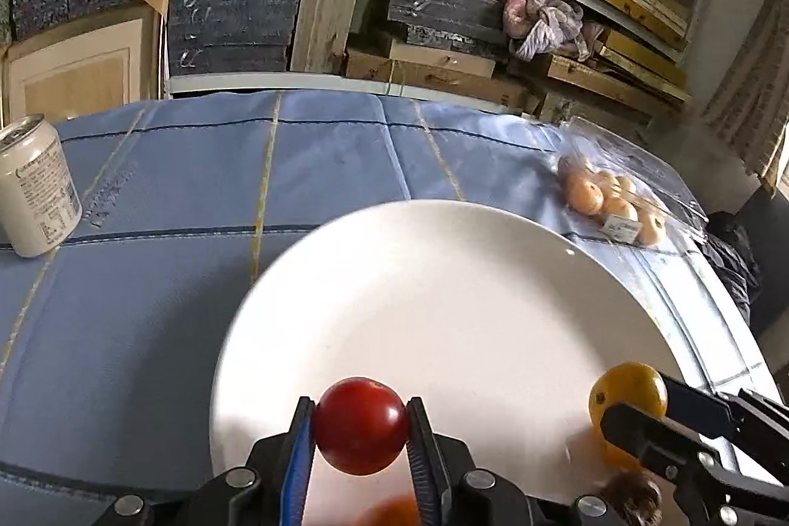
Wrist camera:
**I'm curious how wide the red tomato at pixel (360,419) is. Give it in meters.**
0.030 meters.

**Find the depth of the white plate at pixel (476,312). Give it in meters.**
0.208 meters.

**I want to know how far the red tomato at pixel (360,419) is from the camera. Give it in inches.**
4.2 inches.

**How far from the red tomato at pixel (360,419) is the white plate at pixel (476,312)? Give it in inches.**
4.9 inches.

